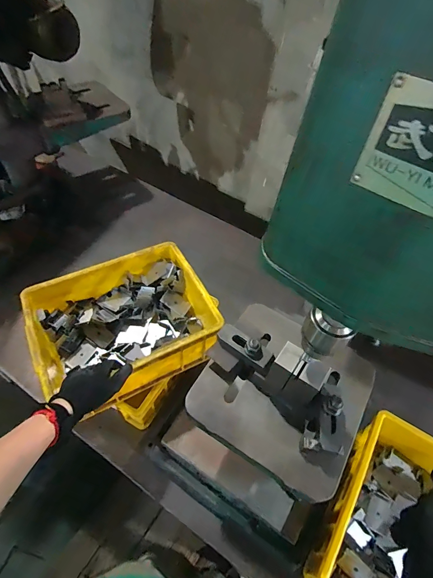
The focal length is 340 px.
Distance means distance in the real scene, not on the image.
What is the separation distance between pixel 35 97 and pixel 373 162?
1102 mm

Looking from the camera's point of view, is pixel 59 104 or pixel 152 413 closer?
pixel 152 413

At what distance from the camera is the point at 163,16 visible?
45.16 inches

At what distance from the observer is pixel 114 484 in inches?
48.97

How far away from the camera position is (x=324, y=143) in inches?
6.95

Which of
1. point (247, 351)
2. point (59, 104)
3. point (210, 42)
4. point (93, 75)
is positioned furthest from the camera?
point (93, 75)

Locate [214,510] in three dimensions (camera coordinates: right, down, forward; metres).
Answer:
(-0.005, 0.419, 0.636)

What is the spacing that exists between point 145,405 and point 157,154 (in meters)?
1.31

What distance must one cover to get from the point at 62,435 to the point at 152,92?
4.777 ft

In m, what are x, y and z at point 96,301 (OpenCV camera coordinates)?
(-0.263, 0.028, 0.738)

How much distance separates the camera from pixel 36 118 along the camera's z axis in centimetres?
100.7

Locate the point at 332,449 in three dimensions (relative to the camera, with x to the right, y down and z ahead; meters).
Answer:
(0.156, 0.216, 0.450)

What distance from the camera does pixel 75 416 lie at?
483 millimetres

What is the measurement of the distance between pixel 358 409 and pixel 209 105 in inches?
52.62

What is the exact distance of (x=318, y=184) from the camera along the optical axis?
19.0cm

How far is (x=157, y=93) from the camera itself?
146.0 centimetres

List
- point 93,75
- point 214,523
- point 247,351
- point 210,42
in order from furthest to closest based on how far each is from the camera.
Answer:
point 93,75 → point 210,42 → point 214,523 → point 247,351

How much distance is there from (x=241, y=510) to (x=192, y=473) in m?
0.11

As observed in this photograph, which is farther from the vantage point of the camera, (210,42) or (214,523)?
(210,42)

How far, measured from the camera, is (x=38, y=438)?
0.43 metres

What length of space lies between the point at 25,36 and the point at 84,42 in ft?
2.00

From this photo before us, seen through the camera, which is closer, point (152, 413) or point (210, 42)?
point (152, 413)

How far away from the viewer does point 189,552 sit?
110.3 cm
